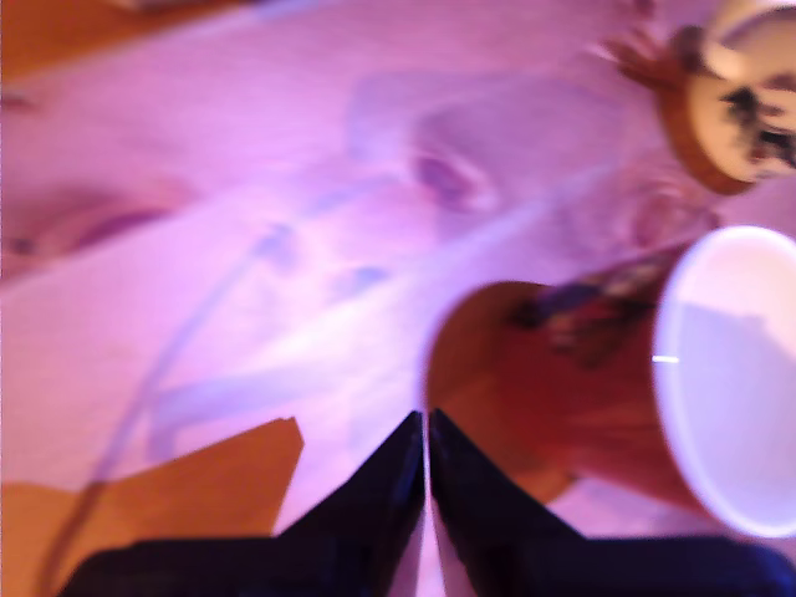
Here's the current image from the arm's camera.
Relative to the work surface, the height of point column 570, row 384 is 5 centimetres.
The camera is 18 centimetres above the work surface.
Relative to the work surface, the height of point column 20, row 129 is 0 centimetres.
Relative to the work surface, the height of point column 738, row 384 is 8 centimetres.
